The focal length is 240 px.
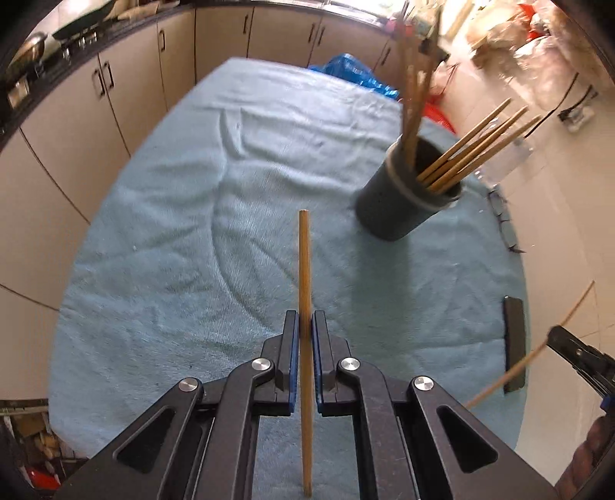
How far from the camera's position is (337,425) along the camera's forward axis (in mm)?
174

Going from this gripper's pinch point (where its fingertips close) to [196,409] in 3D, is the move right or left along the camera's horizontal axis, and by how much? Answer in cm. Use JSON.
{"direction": "left", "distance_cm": 3.5}

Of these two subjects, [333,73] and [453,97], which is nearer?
[333,73]

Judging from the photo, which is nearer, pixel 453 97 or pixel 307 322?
pixel 307 322

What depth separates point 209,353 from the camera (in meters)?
0.18

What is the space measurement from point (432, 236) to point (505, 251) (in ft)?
0.71

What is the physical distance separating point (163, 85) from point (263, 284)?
1.34 metres

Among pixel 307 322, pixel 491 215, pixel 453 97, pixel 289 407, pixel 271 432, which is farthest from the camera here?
pixel 453 97

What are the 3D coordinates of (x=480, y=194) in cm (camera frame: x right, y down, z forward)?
(35.7, -12.7, 37.6)

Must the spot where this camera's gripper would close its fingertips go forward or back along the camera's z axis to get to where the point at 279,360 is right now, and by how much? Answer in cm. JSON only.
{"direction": "back", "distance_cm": 4.4}

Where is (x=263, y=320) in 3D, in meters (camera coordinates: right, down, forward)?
(-0.037, 0.056, 0.199)

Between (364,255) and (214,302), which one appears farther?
(364,255)

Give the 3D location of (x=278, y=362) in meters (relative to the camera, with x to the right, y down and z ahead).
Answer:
(-0.011, 0.041, 0.086)

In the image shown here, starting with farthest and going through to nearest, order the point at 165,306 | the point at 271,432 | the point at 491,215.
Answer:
the point at 491,215, the point at 165,306, the point at 271,432

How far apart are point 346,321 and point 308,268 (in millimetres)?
112

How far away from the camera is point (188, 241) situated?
0.21 m

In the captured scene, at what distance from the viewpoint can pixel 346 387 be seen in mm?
74

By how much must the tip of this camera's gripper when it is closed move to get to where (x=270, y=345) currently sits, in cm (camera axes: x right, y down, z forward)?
(-1.5, 0.4, -3.4)

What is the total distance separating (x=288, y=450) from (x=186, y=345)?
128 millimetres

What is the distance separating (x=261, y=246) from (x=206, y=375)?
130mm

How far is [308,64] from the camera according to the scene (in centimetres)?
102.3

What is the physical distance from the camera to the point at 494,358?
240 millimetres

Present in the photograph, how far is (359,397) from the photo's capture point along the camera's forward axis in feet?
0.22

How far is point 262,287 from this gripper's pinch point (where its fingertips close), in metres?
0.09

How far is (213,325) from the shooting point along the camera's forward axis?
186 millimetres

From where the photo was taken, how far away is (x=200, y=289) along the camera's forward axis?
195mm

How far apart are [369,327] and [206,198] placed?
0.21 meters
